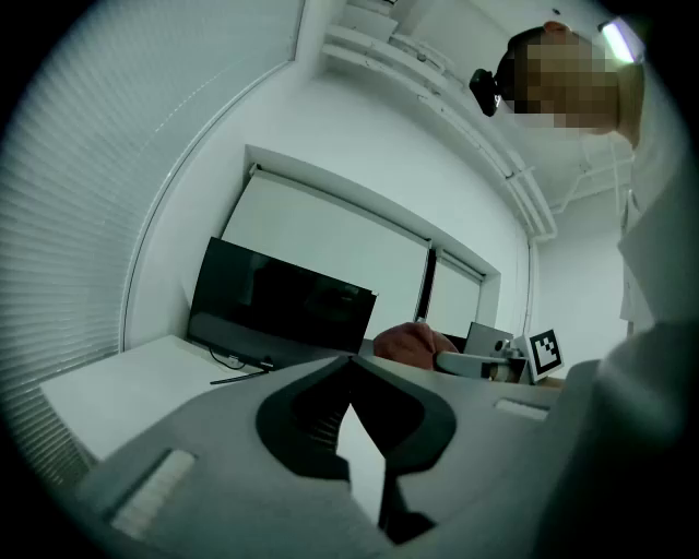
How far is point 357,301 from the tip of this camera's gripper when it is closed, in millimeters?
480

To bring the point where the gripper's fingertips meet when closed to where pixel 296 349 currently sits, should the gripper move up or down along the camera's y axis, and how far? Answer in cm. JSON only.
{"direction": "down", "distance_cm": 19.8}

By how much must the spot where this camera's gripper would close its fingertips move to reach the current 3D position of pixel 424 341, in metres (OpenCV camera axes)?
(0.110, 0.049, 0.128)

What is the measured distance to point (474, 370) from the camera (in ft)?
0.560

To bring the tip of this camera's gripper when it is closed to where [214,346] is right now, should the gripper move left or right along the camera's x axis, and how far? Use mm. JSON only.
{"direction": "left", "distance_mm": 468}

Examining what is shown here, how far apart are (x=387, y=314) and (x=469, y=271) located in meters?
0.963

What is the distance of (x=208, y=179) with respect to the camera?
52.9 cm

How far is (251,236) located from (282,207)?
0.772 feet

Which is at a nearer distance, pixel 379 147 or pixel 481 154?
pixel 379 147

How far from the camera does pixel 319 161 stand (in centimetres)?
79.1

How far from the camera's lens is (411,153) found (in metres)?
1.025

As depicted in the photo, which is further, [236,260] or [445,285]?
[445,285]

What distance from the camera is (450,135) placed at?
1118 millimetres

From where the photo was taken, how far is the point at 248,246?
792mm

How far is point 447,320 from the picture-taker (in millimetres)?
1193

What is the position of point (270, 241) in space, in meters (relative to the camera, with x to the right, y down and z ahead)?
(-0.425, -0.188, 0.831)

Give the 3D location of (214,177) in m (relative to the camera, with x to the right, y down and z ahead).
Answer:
(-0.616, -0.456, 0.563)

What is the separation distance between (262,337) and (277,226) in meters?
0.609

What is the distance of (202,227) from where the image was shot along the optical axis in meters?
0.624

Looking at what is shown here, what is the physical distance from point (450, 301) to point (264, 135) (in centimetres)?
173.2

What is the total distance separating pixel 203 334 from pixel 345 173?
0.991m

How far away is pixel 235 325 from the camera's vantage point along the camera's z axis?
1.541 ft

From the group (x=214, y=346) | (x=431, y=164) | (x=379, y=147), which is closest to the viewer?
(x=214, y=346)

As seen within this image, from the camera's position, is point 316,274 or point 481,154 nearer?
point 316,274

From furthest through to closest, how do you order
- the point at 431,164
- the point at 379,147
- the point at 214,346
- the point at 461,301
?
the point at 461,301 > the point at 431,164 > the point at 379,147 > the point at 214,346

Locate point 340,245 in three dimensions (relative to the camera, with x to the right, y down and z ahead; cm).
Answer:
(-5.3, -18.5, 95.2)

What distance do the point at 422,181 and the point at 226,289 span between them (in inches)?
50.14
